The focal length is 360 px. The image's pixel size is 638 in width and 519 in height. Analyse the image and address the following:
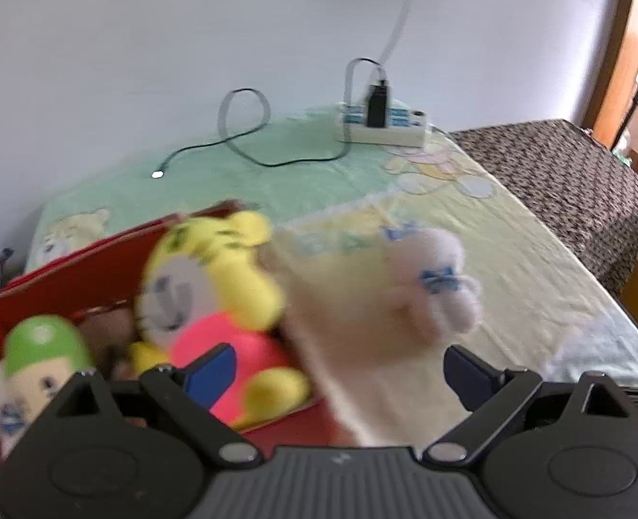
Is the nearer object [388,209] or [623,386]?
[623,386]

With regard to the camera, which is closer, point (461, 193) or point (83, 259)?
point (83, 259)

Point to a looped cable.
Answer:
[247,129]

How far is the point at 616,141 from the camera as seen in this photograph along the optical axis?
3.705 feet

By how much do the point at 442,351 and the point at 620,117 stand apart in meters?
1.537

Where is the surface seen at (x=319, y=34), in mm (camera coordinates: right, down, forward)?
(-6, -416, 564)

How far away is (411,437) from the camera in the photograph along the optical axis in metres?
0.276

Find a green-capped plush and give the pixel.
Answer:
(41, 355)

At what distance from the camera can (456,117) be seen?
2.726 feet

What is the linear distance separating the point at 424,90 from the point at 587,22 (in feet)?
2.338

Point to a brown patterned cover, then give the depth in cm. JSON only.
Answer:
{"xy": [563, 173], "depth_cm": 75.1}

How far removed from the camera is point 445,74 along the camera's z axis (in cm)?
72.3

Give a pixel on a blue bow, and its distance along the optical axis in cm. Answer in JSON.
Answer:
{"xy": [434, 288], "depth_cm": 33.1}

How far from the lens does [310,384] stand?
0.188m

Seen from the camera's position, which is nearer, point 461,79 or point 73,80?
point 73,80

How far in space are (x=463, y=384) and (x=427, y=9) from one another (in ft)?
2.486

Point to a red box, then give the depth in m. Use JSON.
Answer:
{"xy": [61, 274], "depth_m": 0.257}

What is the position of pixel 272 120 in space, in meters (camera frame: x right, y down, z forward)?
(-0.094, -0.271, 0.656)

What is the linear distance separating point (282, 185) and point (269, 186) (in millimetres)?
19

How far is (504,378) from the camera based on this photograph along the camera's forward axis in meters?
0.092

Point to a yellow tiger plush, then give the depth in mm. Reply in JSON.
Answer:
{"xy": [218, 274], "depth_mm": 215}

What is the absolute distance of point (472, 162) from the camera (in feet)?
1.802

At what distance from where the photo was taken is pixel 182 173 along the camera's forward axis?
0.553 metres
